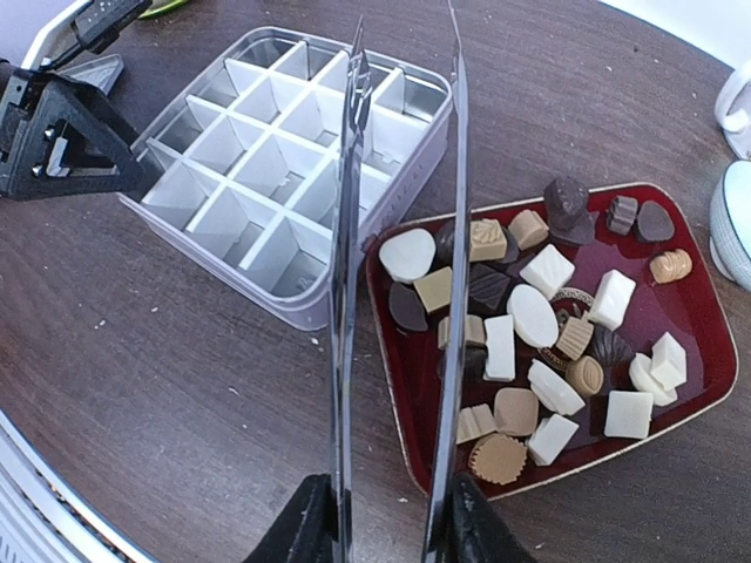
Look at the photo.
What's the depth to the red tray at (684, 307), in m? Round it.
Looks like 0.23m.

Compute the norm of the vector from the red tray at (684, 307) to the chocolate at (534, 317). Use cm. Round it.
13cm or so.

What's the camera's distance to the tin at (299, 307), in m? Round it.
About 0.20m.

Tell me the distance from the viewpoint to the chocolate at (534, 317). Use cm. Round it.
It's 22cm away.

